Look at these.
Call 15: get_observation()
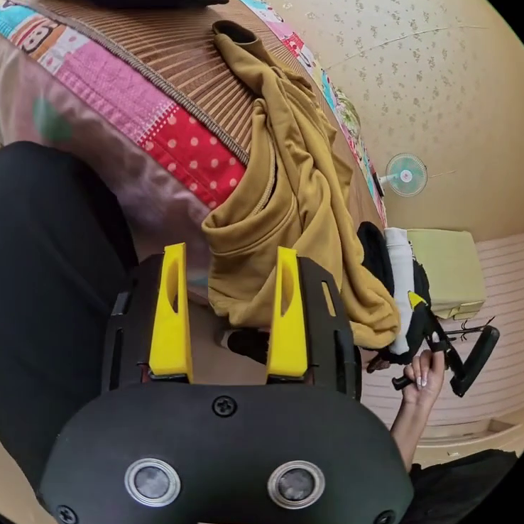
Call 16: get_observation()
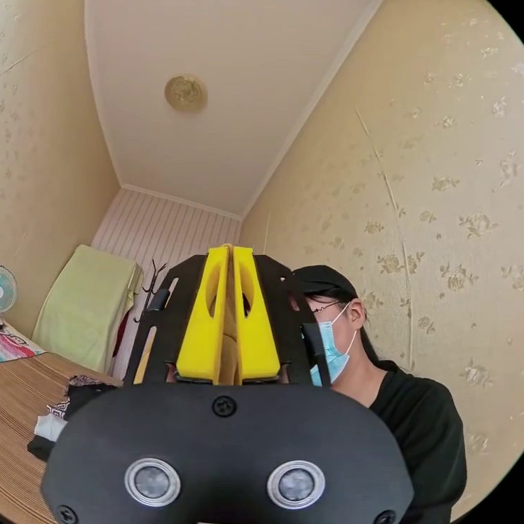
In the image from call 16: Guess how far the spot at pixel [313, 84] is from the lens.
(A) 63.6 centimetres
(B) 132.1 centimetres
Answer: B
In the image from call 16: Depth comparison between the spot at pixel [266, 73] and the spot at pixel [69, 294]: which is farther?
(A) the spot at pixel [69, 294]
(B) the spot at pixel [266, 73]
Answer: A
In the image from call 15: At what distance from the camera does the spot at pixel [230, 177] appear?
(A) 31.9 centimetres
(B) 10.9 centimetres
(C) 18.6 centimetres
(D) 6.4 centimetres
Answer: C
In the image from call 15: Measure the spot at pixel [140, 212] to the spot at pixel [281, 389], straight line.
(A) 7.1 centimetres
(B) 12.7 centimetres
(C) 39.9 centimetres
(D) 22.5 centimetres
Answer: D
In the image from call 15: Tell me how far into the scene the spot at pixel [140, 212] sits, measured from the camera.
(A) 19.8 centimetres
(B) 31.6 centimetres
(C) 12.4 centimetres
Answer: A
